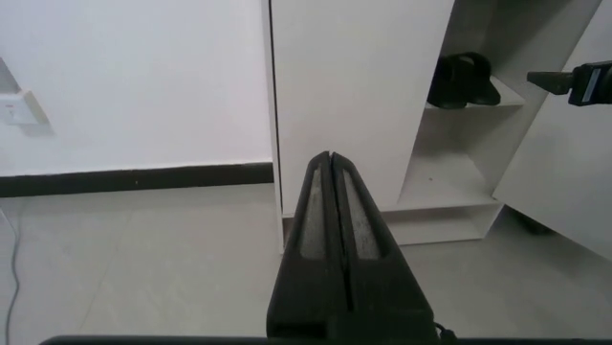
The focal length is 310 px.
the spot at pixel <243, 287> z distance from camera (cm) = 64.4
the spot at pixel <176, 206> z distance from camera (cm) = 78.8
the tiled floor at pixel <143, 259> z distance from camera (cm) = 68.4
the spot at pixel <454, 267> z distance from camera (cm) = 69.0
